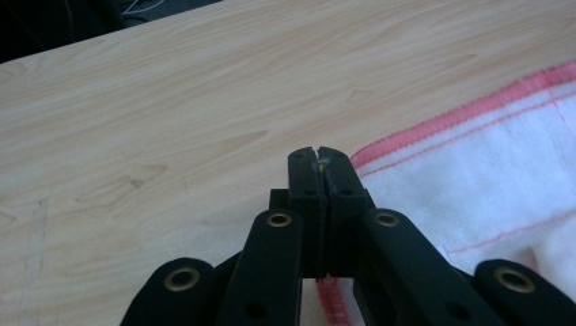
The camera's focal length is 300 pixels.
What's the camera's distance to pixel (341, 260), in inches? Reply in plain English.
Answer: Looking through the camera, pixel (341, 260) is about 3.1 inches away.
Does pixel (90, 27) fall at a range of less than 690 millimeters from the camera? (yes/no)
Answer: no
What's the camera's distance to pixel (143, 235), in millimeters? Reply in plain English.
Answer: The depth of pixel (143, 235) is 173 millimeters.
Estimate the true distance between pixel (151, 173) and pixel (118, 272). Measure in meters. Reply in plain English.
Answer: The estimated distance from pixel (118, 272) to pixel (151, 173) is 0.065 meters.
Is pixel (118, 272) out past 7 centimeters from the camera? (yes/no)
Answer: yes
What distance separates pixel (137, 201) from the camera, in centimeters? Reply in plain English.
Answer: Pixel (137, 201) sits 18.6 centimeters from the camera.
